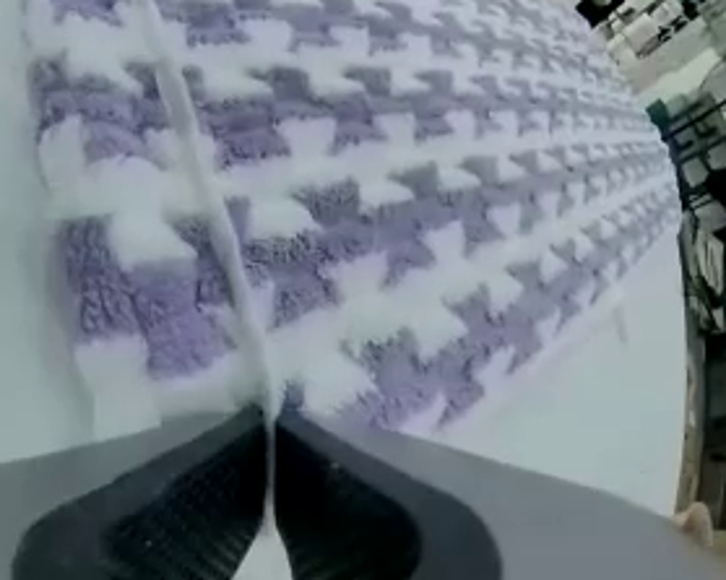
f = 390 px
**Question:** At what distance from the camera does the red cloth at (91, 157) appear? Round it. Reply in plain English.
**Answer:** I can't spot any red cloth.

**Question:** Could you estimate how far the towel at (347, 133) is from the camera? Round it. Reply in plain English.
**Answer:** Approximately 15 centimetres.

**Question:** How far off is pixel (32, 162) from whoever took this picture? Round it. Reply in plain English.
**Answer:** 10 centimetres, roughly.

